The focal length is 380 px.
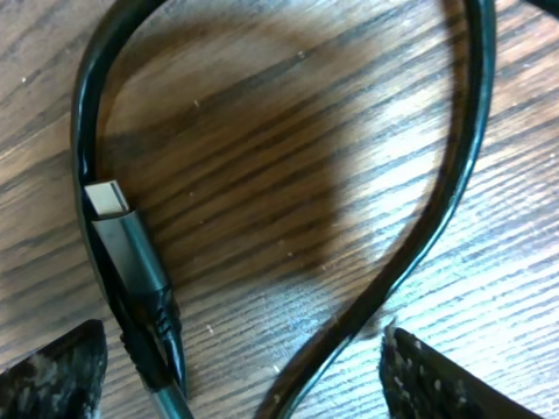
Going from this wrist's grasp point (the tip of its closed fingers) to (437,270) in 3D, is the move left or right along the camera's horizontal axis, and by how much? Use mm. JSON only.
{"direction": "right", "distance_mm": 48}

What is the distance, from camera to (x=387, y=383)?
97 millimetres

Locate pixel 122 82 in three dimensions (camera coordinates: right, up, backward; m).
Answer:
(-0.033, 0.027, -0.078)

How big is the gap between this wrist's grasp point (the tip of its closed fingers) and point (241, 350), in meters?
0.011

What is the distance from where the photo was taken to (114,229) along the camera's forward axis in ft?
0.260

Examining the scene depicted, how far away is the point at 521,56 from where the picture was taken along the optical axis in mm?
83

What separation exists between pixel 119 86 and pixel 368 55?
0.053 m

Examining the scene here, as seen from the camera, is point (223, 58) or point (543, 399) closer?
point (223, 58)

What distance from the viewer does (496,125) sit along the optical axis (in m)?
0.087

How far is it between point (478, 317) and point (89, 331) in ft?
0.324

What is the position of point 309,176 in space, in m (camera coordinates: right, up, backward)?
(0.007, 0.008, -0.088)

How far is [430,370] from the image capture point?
0.075m

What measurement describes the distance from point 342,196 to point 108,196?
53mm

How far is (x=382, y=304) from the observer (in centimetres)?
10.1

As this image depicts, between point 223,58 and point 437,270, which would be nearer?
point 223,58

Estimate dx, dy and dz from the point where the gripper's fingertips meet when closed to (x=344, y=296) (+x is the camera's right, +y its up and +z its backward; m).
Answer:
(0.025, 0.011, -0.005)

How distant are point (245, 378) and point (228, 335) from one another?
16 millimetres

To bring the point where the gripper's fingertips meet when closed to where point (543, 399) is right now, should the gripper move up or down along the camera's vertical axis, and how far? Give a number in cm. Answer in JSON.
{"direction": "down", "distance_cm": 2.2}

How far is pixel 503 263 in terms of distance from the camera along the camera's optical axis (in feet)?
0.326

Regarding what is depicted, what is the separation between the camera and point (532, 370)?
0.112 metres

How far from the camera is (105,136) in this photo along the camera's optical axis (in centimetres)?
8.2

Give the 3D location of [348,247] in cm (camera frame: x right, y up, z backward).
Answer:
(1.7, -0.9, -9.5)

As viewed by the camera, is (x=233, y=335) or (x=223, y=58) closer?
(x=223, y=58)

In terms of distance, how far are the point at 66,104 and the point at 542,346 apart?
13.7 cm
